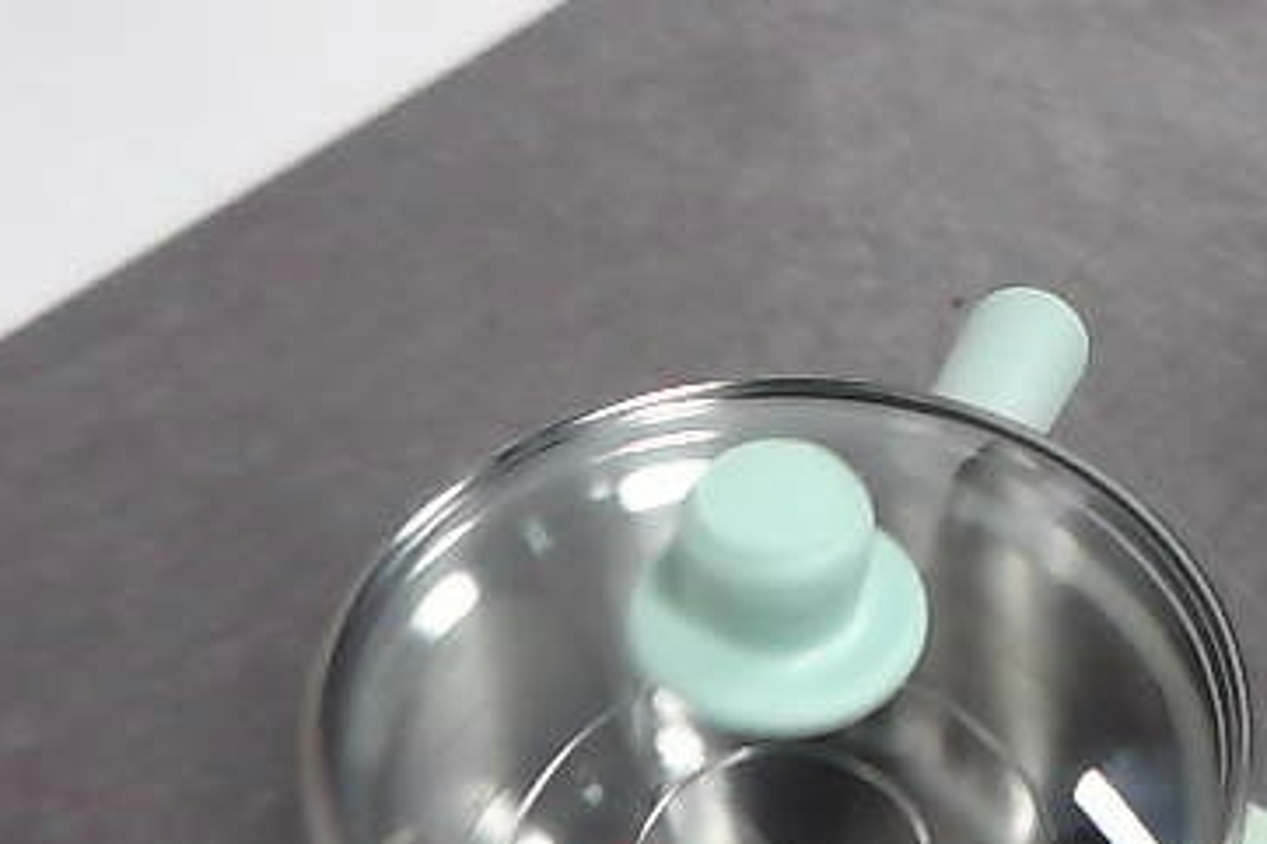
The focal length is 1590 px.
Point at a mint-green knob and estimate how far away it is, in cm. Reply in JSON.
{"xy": [778, 611], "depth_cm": 24.7}
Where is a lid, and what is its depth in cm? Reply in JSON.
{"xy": [726, 695], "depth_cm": 25.2}
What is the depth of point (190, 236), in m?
0.642
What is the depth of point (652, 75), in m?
0.720
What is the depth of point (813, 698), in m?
0.250
